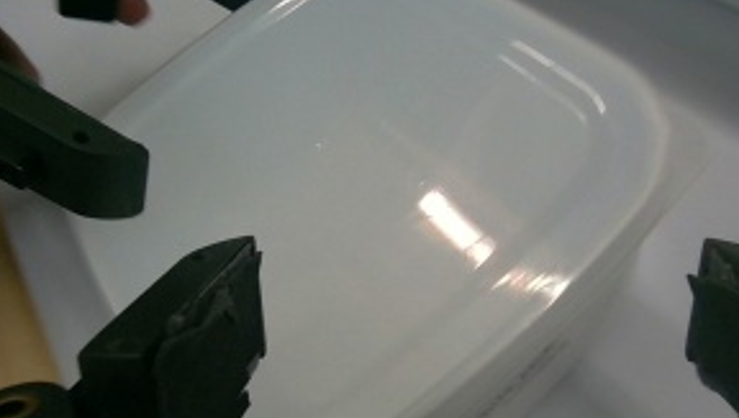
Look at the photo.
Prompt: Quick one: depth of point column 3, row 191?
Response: Around 0.266 metres.

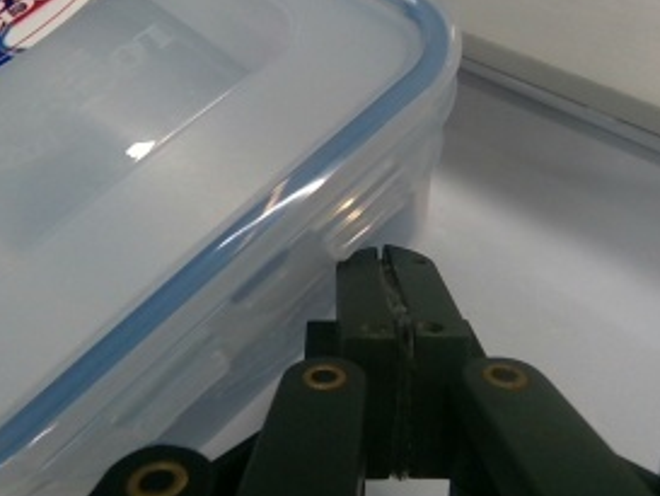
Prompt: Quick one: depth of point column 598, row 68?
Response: Around 0.153 metres.

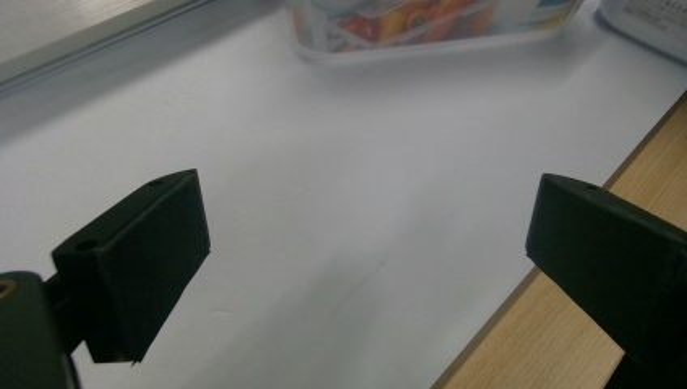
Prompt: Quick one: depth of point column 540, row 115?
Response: Around 0.196 metres.

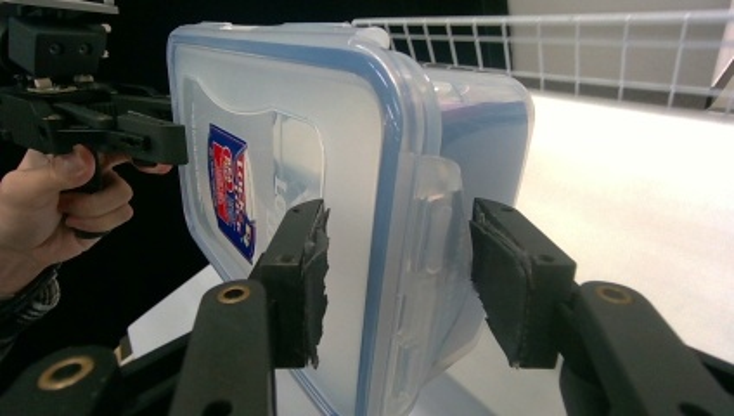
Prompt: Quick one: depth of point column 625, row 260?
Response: Around 0.362 metres.

